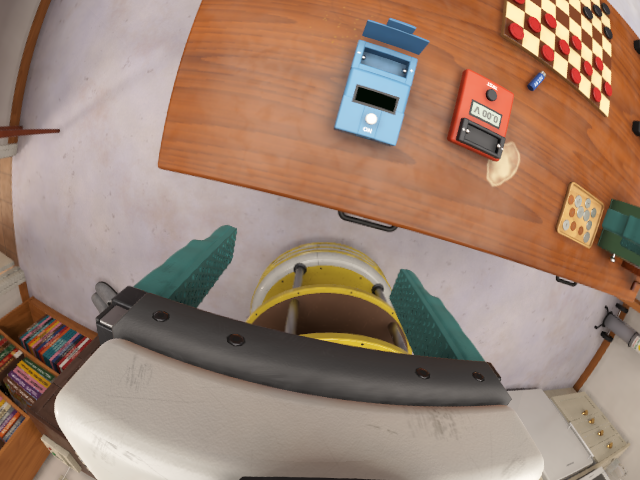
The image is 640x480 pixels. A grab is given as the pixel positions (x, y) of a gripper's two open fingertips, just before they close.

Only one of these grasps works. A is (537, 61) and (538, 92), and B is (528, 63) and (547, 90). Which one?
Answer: B

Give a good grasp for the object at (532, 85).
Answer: [[528, 72], [540, 89]]

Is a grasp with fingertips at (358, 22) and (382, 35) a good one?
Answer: No

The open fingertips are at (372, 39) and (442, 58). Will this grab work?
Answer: No

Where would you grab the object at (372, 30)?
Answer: [[359, 25], [429, 48]]

